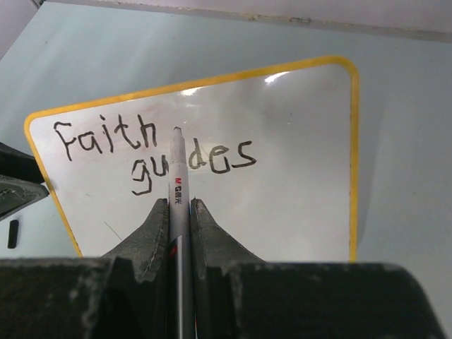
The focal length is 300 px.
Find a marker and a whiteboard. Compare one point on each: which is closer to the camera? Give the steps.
Marker: pixel (181, 271), depth ≈ 10.1 cm
Whiteboard: pixel (266, 119), depth ≈ 24.5 cm
Depths: 10.1 < 24.5
Closer to the camera: marker
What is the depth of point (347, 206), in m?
0.262
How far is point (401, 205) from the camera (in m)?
0.323
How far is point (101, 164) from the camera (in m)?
0.296
